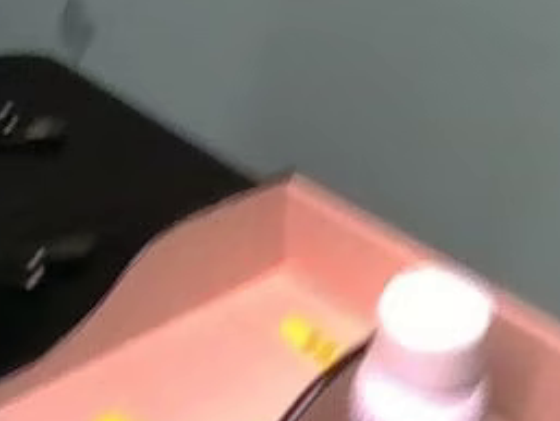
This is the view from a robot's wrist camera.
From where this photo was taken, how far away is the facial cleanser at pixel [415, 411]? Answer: 26.3 centimetres
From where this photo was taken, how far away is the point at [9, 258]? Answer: 39.4 centimetres
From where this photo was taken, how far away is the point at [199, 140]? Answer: 76.3 centimetres
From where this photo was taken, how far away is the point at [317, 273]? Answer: 43.4 centimetres
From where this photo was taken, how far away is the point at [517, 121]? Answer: 51.0 centimetres
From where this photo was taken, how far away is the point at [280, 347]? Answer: 40.3 centimetres
